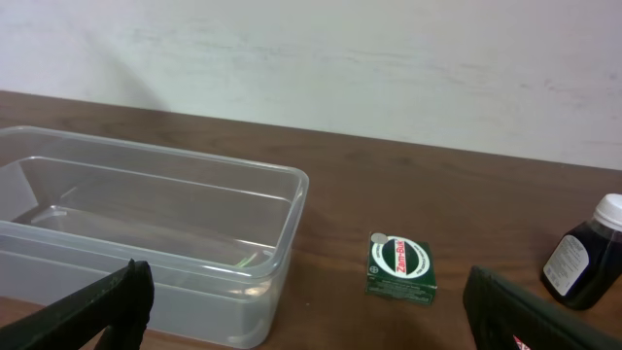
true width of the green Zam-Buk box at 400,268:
6 cm
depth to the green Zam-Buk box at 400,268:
29 cm
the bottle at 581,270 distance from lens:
28 cm
